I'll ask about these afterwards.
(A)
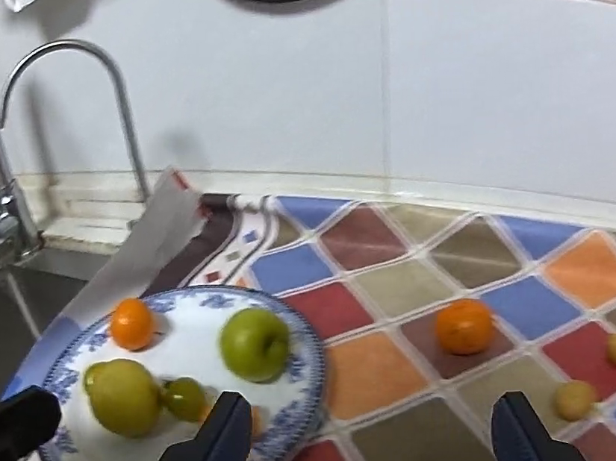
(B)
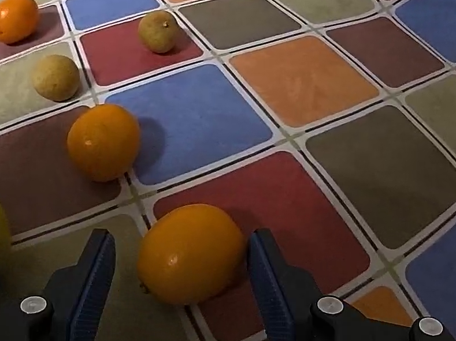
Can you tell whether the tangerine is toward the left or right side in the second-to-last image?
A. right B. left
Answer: A
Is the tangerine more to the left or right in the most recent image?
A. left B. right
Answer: A
